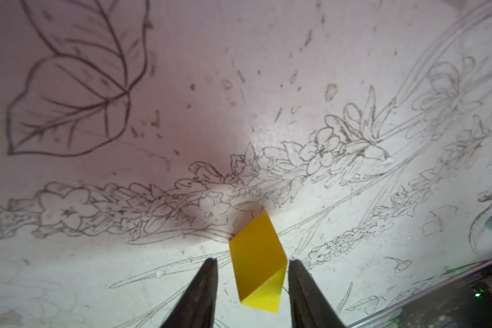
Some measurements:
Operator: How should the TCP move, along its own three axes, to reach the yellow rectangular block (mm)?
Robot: 2 mm right, 7 mm up and 2 mm forward.
